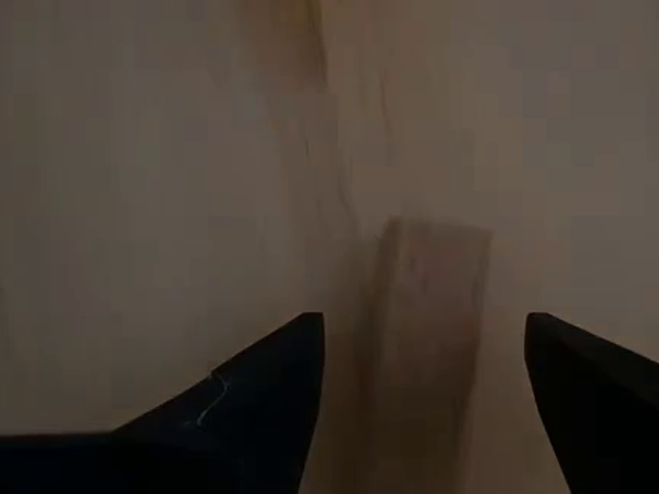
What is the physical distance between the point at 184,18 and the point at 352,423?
0.380 feet

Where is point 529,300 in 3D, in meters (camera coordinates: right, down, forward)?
(0.054, 0.014, 0.127)

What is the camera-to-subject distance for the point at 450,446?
0.395 feet

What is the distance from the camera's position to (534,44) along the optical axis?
0.460 ft

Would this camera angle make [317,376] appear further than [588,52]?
No

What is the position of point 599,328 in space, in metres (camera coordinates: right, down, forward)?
(0.073, 0.022, 0.126)

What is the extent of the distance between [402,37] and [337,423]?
0.107 metres

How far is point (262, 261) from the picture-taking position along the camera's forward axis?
0.418 ft

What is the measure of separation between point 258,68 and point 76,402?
9.5cm

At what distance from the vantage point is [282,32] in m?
0.138

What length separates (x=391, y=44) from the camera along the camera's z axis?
0.455 feet

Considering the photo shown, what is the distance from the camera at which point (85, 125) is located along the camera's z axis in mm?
132

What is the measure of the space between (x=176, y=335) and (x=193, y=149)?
48mm

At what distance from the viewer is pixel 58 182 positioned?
12.9 centimetres

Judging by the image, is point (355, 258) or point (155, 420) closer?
point (155, 420)

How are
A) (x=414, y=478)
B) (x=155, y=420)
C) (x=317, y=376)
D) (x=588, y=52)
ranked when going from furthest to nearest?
(x=588, y=52), (x=414, y=478), (x=317, y=376), (x=155, y=420)

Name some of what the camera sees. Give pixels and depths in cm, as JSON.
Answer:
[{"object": "plain wooden bar", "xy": [426, 325], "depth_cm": 12.5}]

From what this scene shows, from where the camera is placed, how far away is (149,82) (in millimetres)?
135
